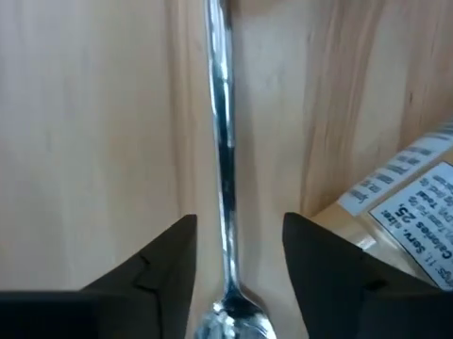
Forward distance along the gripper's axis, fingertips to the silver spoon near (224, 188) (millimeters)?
28 millimeters
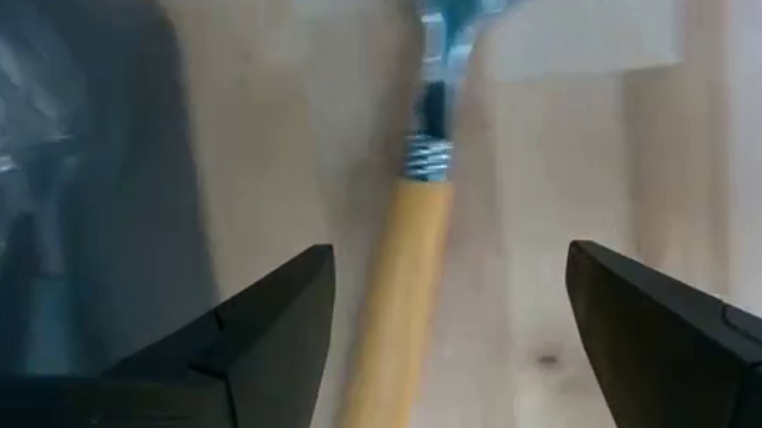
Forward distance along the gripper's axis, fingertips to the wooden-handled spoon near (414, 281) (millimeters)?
6 millimeters
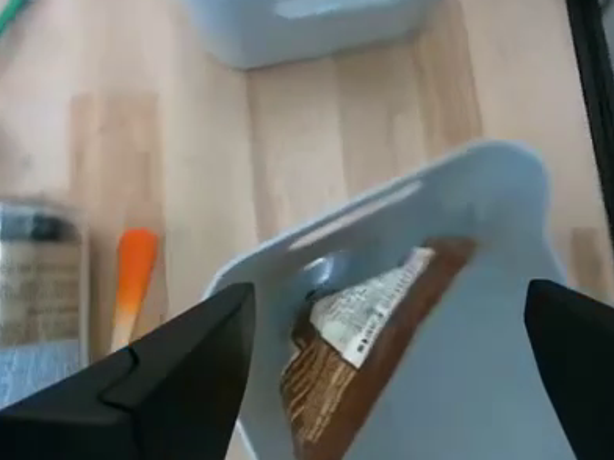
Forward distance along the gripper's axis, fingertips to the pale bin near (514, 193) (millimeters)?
98 millimeters
